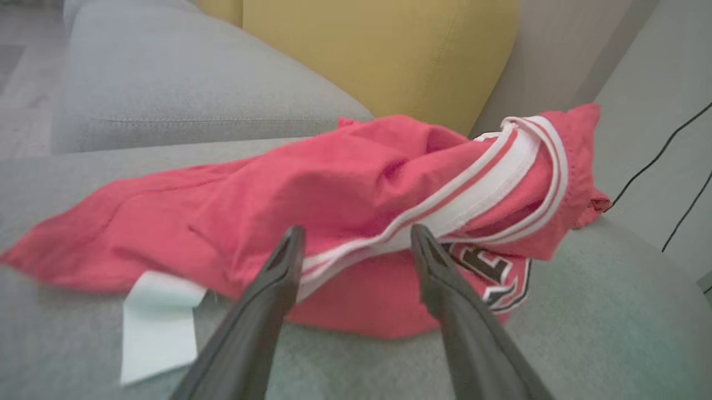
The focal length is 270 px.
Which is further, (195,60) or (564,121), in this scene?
(195,60)

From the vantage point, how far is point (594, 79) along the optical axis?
65.6cm

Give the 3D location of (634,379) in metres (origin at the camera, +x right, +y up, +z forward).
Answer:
(0.193, -0.116, 0.175)

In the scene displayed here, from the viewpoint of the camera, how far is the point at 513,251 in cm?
14.6

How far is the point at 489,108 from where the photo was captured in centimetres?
78.7

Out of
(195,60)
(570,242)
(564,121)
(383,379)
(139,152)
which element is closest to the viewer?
(383,379)

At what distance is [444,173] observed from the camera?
0.14 m

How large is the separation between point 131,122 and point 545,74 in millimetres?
873

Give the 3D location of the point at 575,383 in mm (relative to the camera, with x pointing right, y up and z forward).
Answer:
(133, -104, 157)

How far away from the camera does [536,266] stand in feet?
0.77

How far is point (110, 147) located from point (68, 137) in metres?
0.05

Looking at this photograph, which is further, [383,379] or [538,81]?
[538,81]

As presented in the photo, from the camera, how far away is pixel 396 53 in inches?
23.83

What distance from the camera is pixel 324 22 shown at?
2.454ft

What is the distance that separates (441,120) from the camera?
706 mm

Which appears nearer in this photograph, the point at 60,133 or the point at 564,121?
the point at 564,121

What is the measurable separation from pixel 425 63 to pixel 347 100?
0.19 metres

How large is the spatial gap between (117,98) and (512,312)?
0.51 metres

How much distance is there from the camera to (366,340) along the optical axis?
13.9 cm

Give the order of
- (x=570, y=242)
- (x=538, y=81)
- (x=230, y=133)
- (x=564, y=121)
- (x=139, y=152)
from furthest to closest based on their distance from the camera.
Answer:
(x=538, y=81) → (x=230, y=133) → (x=570, y=242) → (x=139, y=152) → (x=564, y=121)

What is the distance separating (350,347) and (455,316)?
3.13 inches

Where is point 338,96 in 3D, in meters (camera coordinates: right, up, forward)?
(-0.040, 0.270, 0.632)

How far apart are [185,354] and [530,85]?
88.7 centimetres
